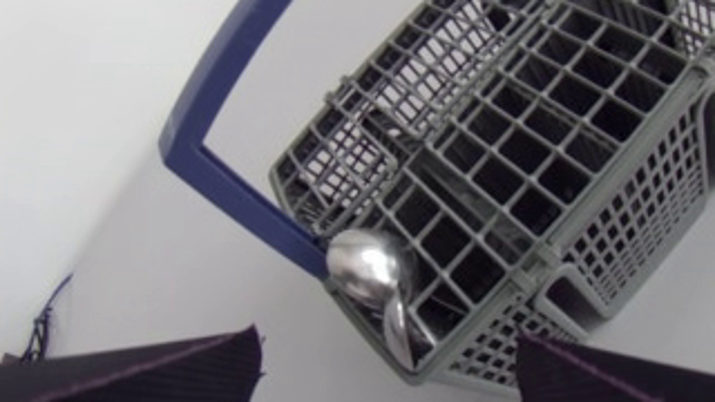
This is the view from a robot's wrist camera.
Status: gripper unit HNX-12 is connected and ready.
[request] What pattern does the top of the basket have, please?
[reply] A grid of square openings
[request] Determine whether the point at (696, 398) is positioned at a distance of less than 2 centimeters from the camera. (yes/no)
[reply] no
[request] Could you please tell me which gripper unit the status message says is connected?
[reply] HNX-12
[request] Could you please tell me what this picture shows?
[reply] It shows a grey plastic cutlery basket with a blue handle on a pale surface, holding shiny metal cutlery, with two dark gripper fingers at the bottom edge.
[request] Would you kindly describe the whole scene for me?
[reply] A grey plastic basket with a gridded top sits at an angle on a plain, pale surface, with a blue handle extending to its left. Shiny metal cutlery, including a rounded spoon-like end, sticks out of the corner nearest the camera. Two dark, pointed gripper fingers reach in from the bottom corners, and a bit of dark wiring shows at the lower left.
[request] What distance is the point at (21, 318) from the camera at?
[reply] ~73.0 centimeters
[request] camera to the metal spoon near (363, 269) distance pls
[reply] ~16.9 centimeters
